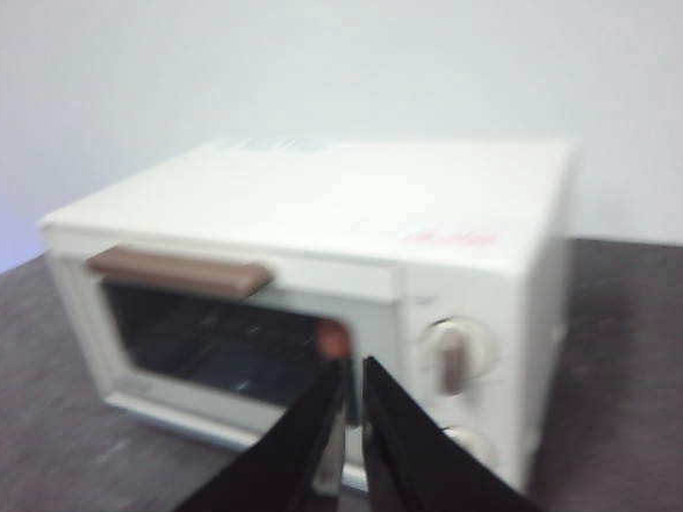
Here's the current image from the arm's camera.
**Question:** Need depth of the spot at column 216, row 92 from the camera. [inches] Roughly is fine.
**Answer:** The spot at column 216, row 92 sits about 30 in away.

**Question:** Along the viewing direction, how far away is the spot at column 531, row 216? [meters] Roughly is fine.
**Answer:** Estimated at 0.29 m.

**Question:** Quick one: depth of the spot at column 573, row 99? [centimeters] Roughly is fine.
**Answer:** About 61 cm from the camera.

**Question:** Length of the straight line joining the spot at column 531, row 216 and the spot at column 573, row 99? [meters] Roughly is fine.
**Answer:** About 0.39 m, straight-line.

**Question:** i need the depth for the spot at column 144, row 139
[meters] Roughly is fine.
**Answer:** It's about 0.86 m away.

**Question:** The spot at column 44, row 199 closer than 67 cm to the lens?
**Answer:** Nope.

